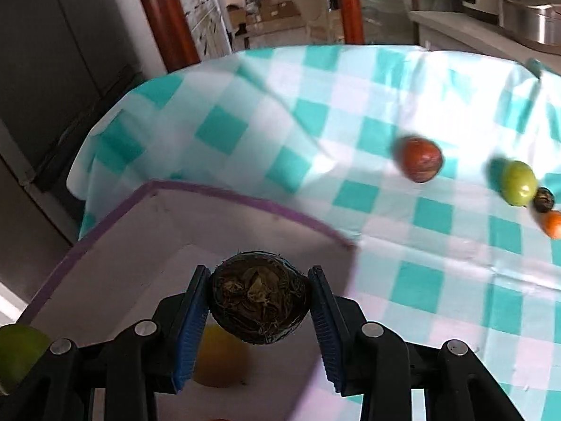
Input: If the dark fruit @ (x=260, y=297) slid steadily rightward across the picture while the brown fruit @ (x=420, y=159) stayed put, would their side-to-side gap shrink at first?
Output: yes
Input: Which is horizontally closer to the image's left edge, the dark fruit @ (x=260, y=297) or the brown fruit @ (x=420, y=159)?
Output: the dark fruit
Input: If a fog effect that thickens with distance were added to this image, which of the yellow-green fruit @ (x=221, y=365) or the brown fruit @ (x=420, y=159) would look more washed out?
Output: the brown fruit
